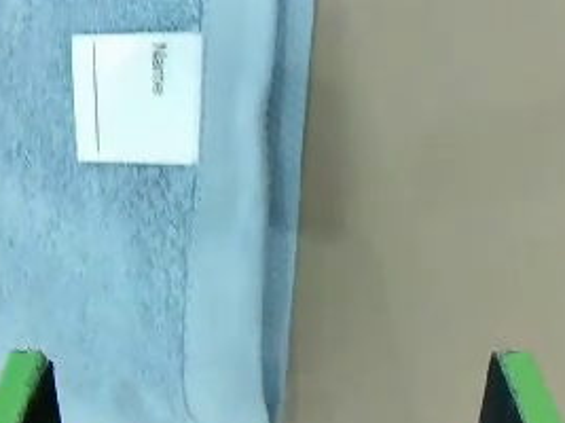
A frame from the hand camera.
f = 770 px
- Determine whether the white tag is wider than 1.3 centimeters.
1: No 2: Yes
- 2
- What's the camera depth reading for the white tag?
1: 19.4 centimeters 2: 34.1 centimeters 3: 11.0 centimeters 4: 59.9 centimeters
- 1
